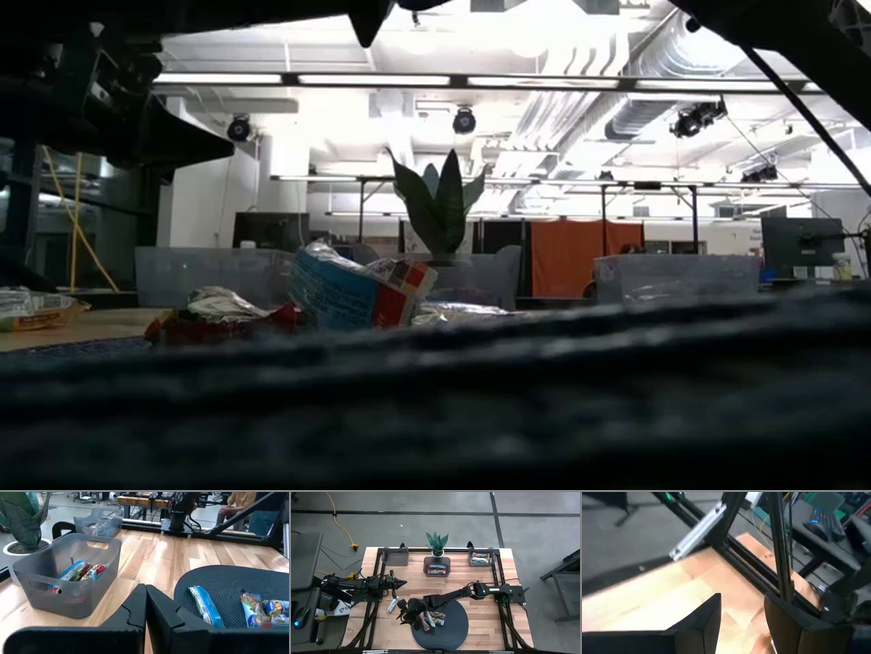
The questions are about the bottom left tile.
Is the blue bar near (x=205, y=605) still farther away than 400 mm along the line the tool tip is pointing? Answer yes or no.
Answer: no
Is the blue bar near (x=205, y=605) left or right of the robot hand? Reply in plain English.
Answer: I'd say right.
